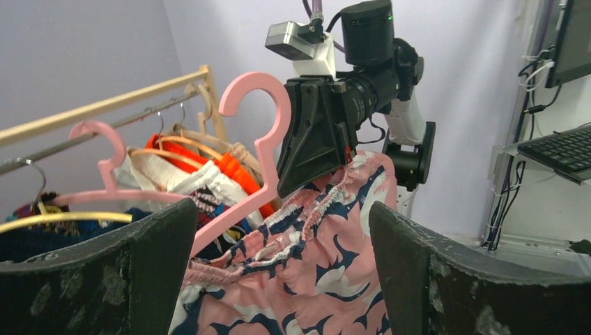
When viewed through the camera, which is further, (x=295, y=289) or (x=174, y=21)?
(x=174, y=21)

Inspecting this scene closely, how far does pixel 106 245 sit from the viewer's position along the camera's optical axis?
0.09 meters

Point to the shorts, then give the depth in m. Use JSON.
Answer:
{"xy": [327, 259], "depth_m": 0.376}

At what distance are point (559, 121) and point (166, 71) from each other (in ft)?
3.92

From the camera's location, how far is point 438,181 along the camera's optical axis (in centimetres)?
91.7

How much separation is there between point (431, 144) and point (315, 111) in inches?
15.10

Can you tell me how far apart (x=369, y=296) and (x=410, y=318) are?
0.35 m

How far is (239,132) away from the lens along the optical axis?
3.572 ft

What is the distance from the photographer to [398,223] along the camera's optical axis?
0.353 feet

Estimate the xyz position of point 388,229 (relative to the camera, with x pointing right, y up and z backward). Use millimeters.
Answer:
(36, -23, -116)

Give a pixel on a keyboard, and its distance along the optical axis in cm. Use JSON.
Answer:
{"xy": [558, 146], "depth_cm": 67.0}

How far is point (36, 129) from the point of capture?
0.37 meters

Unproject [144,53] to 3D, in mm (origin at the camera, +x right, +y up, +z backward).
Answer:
(-453, 350, -900)

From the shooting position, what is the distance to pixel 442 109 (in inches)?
32.96

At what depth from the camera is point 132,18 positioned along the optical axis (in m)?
0.85

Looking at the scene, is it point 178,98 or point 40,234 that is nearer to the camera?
point 40,234

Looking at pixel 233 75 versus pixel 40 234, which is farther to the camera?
pixel 233 75

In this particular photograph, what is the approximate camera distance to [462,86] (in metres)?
0.80
